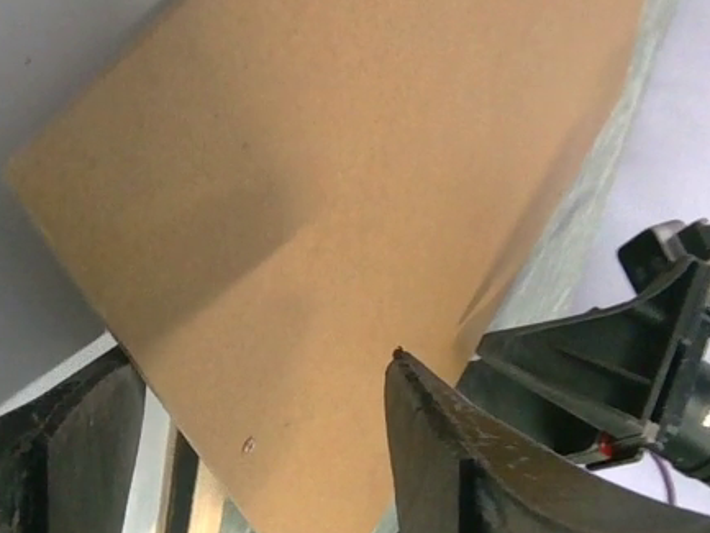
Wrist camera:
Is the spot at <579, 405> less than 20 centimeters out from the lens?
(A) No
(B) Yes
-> (A)
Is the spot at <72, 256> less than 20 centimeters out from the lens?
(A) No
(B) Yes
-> (B)
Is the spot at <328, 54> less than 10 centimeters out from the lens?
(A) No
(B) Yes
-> (A)
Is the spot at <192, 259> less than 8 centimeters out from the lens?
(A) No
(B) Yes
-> (A)
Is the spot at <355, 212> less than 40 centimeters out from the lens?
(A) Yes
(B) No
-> (A)
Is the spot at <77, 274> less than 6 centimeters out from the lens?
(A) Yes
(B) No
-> (B)
